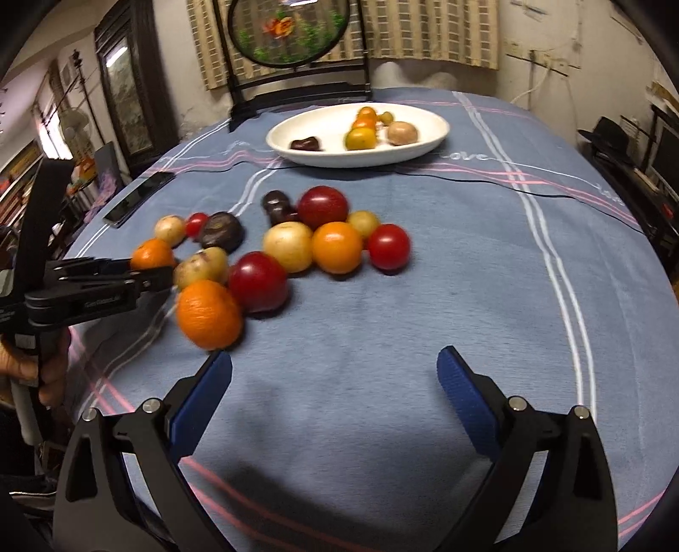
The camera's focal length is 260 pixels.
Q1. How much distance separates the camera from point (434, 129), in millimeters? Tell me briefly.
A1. Along the camera's viewing axis, point (434, 129) is 310 mm out.

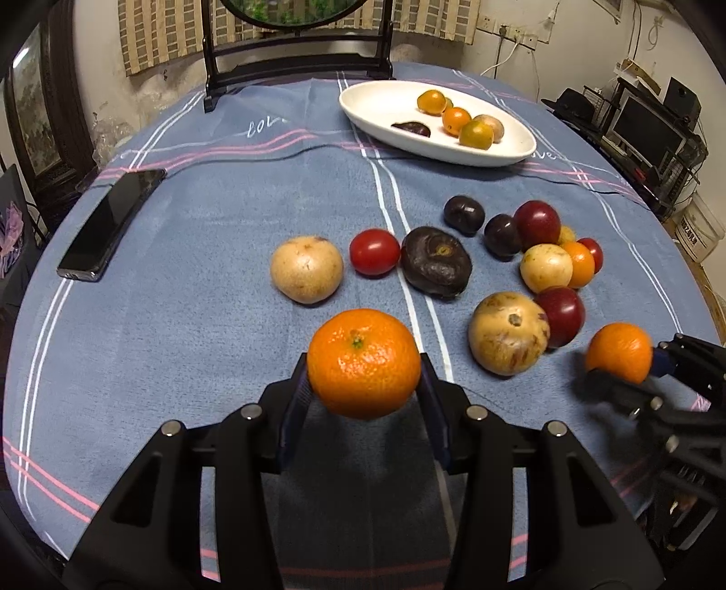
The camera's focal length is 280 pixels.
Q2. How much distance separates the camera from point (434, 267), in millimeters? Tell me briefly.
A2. Along the camera's viewing axis, point (434, 267) is 156 mm out.

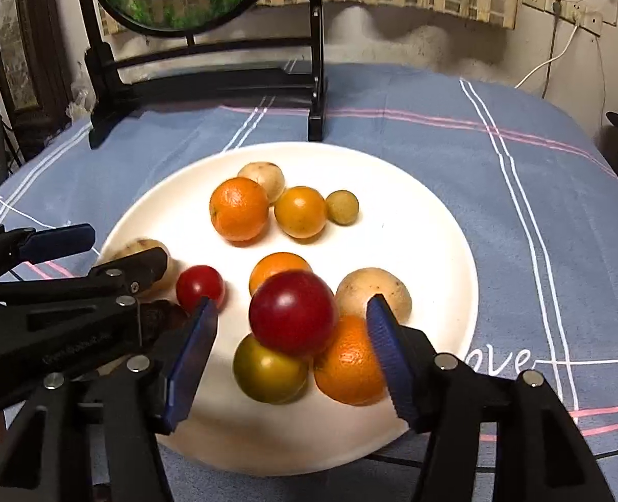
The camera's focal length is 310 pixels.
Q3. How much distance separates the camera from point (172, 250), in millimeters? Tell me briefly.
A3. Along the camera's viewing axis, point (172, 250) is 231 mm out.

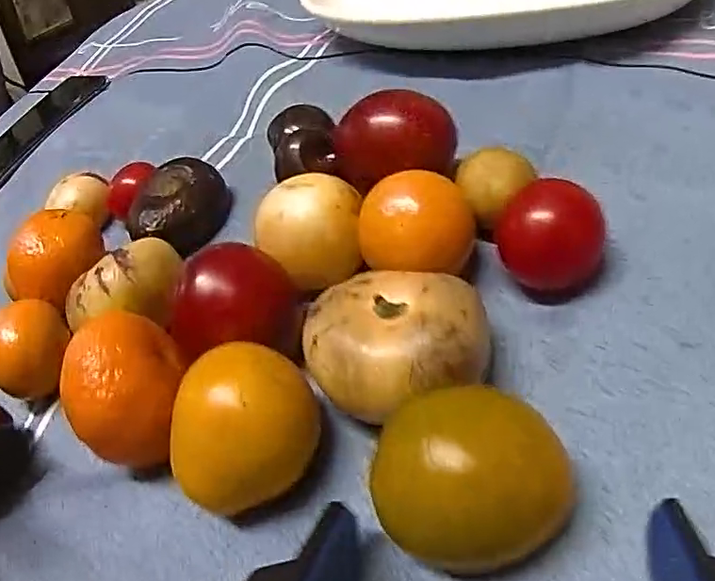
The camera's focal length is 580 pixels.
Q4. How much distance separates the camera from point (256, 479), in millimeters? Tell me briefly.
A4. Along the camera's viewing axis, point (256, 479) is 127 mm out.

